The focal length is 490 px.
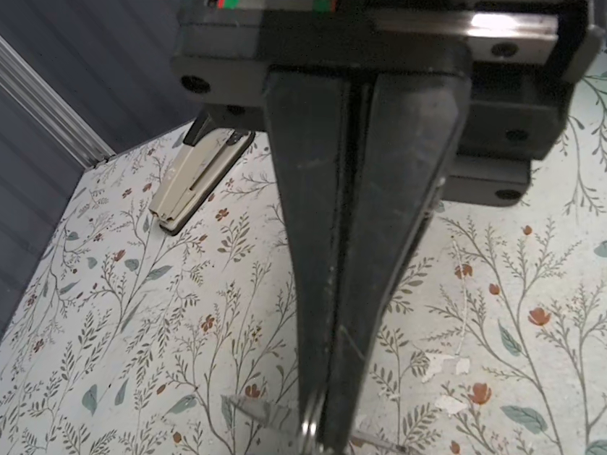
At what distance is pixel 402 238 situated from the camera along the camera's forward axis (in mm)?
104

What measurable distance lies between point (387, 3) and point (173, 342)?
39.1 centimetres

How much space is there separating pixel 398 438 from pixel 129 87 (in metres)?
0.653

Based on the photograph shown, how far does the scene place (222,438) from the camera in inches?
14.25

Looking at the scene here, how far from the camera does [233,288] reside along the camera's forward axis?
450 millimetres

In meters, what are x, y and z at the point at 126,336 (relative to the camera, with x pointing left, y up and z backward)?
(0.176, -0.100, -0.485)

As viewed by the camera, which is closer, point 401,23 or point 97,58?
point 401,23

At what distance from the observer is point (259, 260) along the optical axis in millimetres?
456

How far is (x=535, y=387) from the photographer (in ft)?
0.925

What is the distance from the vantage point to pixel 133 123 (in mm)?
810

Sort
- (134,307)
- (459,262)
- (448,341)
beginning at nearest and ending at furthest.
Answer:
(448,341)
(459,262)
(134,307)

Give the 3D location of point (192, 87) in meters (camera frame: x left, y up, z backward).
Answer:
(0.031, 0.036, -0.131)

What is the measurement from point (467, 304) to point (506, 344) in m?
0.035

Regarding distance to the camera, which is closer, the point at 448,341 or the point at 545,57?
the point at 545,57

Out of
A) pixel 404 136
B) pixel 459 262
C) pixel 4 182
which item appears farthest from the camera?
pixel 4 182

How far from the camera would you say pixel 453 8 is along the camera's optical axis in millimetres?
110

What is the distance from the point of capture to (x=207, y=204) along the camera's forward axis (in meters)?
0.553

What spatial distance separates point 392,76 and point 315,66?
0.057 ft

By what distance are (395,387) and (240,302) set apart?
0.166 metres

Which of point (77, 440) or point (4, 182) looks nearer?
point (77, 440)

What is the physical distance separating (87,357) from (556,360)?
425 mm

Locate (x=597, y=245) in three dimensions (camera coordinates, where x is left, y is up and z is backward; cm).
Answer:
(-18.2, -1.0, -31.0)

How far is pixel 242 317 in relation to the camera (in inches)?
16.66
